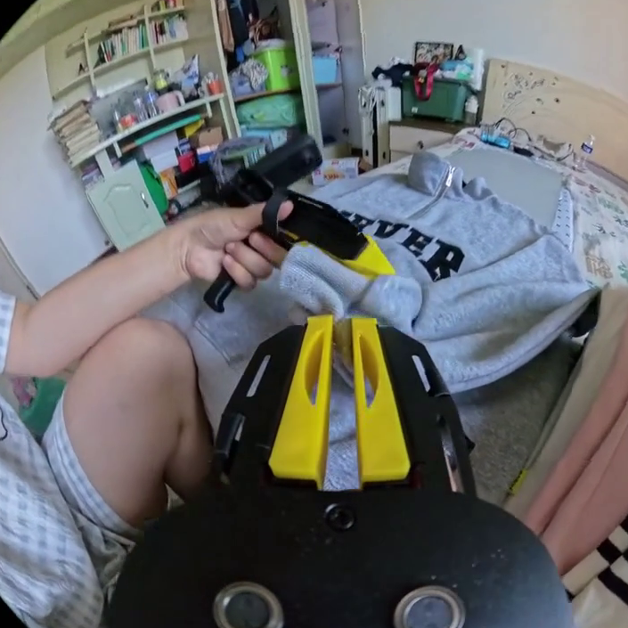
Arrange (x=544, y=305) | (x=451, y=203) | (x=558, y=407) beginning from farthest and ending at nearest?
(x=451, y=203), (x=544, y=305), (x=558, y=407)

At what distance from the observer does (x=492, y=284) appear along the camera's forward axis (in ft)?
1.385

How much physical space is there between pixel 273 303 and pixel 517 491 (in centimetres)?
48.8

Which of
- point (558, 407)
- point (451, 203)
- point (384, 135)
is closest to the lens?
point (558, 407)

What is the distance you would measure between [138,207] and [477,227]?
117.80 inches

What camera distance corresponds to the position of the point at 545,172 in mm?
1007

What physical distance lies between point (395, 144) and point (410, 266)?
8.402 feet

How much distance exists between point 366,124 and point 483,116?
4.392 ft

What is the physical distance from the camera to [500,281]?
1.392ft

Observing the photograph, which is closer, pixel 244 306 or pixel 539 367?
pixel 539 367

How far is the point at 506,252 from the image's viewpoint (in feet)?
1.608

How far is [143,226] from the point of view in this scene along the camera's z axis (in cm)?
238.4

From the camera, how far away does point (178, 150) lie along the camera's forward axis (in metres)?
2.555

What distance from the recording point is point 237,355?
0.428 meters

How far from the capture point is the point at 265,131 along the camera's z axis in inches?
111.05

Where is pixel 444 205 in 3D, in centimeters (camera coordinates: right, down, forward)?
(40.2, -35.2, 69.2)

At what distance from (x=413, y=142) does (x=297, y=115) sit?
1.650 metres

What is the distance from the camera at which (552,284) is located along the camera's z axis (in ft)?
1.236

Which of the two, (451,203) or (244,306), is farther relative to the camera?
(451,203)

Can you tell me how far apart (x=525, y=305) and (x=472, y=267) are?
5.74 inches

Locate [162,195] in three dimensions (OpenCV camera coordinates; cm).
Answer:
(-181.2, -138.5, 255.3)

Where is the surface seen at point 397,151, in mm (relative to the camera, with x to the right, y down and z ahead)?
(843, -1761, 2311)
